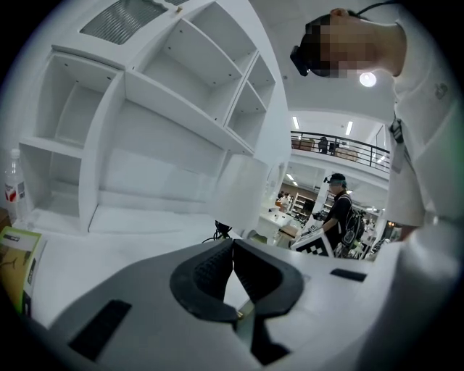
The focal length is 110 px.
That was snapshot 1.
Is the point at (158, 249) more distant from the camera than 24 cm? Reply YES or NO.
YES
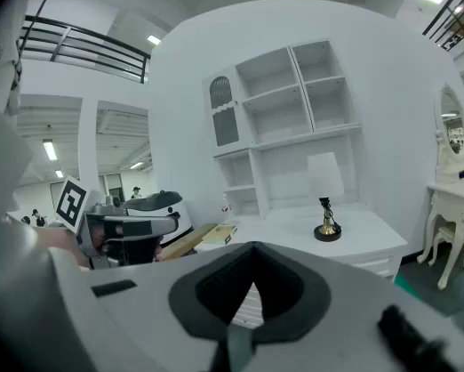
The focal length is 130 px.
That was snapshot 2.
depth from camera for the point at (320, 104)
around 76.6 cm
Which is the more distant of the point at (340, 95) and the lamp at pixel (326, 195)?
the point at (340, 95)
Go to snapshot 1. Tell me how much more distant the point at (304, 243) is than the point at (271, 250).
around 8.6 cm
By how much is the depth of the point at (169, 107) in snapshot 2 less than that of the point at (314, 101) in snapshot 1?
177.4 cm
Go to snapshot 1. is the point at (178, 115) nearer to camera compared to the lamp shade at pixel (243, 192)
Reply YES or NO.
NO
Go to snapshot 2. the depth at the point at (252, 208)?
around 118.6 cm
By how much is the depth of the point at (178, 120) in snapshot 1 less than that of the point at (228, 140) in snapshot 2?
44.6 cm
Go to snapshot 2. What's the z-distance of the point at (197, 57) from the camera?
around 123.3 cm
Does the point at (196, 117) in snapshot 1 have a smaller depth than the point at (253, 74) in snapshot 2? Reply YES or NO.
YES
